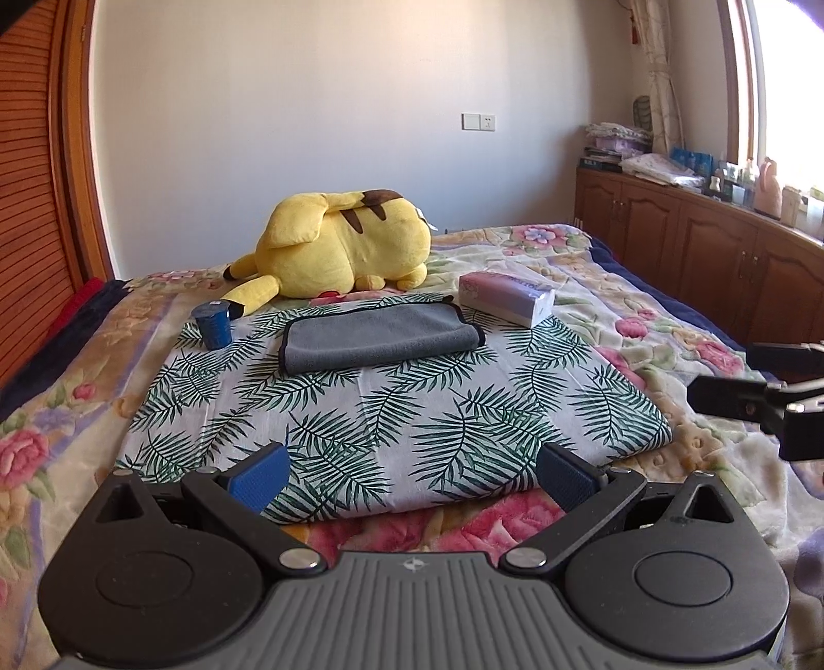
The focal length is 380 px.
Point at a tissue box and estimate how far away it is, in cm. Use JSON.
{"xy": [519, 301], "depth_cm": 61.9}
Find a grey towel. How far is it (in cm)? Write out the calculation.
Pixel: (370, 336)
Opposite edges: (280, 350), (465, 322)
Apparent size = √((465 − 280)² + (350 − 322)²) = 187 px
True size ≈ 29.1 cm
Depth = focal length × true size ÷ apparent size = 380 × 29.1 ÷ 187 = 59.1 cm
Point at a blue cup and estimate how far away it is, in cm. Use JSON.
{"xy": [210, 315], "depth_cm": 54.8}
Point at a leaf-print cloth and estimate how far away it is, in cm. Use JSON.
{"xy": [416, 433], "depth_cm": 41.4}
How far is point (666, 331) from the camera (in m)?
0.65
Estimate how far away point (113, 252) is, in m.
1.48
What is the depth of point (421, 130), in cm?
158.4
